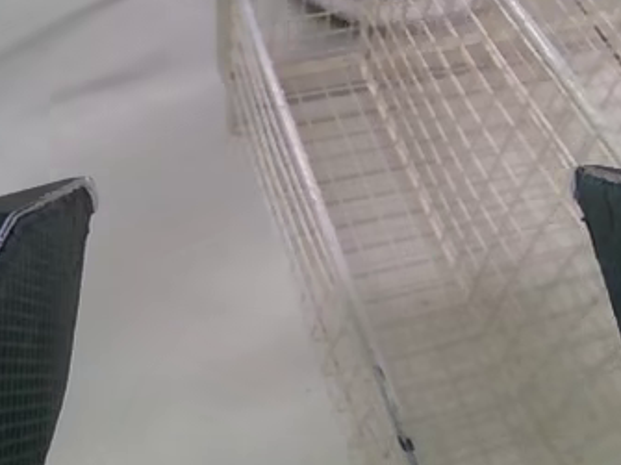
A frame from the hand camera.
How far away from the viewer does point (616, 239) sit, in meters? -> 0.092
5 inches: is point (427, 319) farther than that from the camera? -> Yep.
